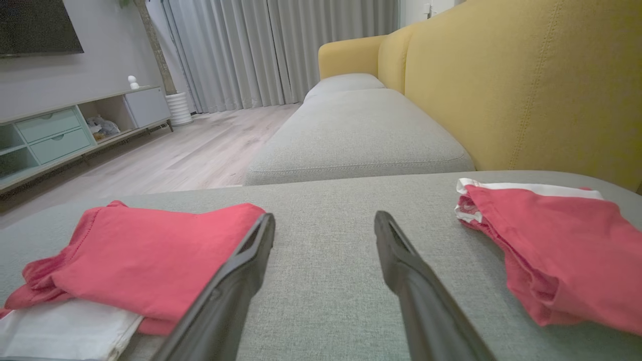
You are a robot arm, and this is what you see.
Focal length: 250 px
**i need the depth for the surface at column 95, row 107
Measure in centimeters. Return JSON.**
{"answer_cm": 217.7}

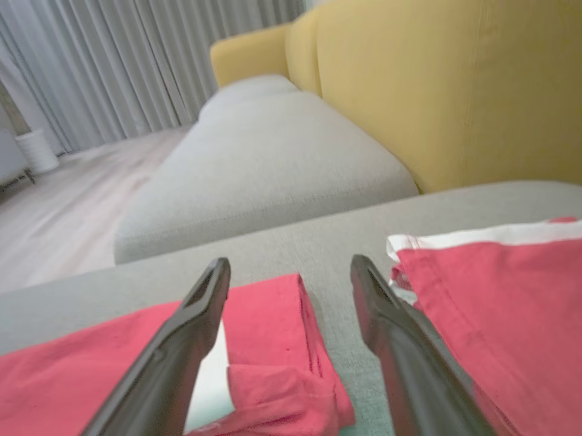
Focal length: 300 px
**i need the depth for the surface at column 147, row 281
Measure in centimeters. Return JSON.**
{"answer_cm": 29.0}

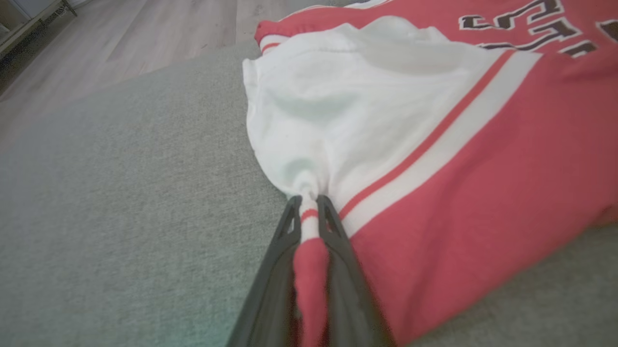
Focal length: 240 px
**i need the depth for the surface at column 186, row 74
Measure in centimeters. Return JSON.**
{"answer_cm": 18.6}

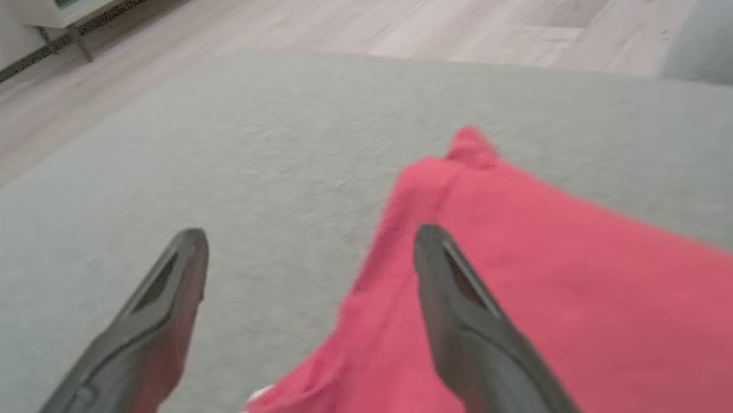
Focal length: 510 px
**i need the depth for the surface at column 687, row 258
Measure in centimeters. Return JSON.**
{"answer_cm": 17.3}

